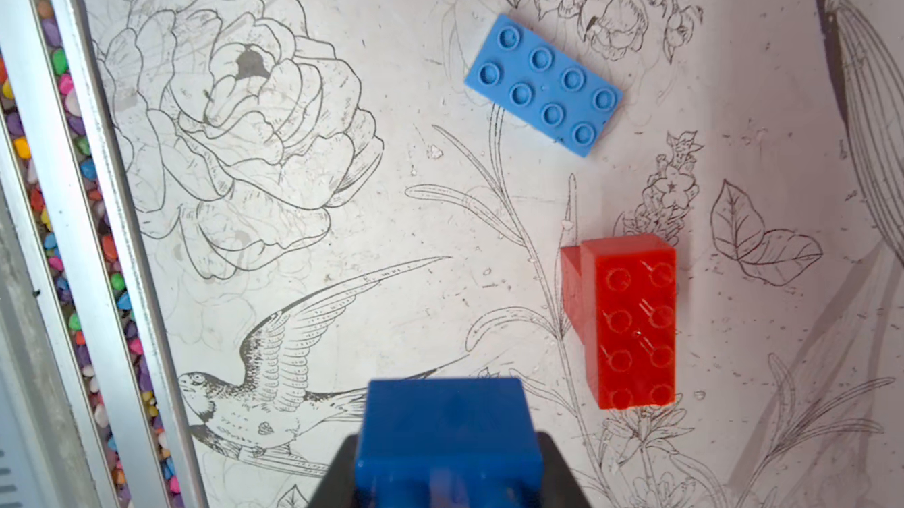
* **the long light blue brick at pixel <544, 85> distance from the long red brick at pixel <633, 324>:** 99 mm.
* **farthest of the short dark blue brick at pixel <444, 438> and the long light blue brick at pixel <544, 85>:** The long light blue brick.
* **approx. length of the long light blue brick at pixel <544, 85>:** 64 mm.
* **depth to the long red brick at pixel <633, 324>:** 179 mm.
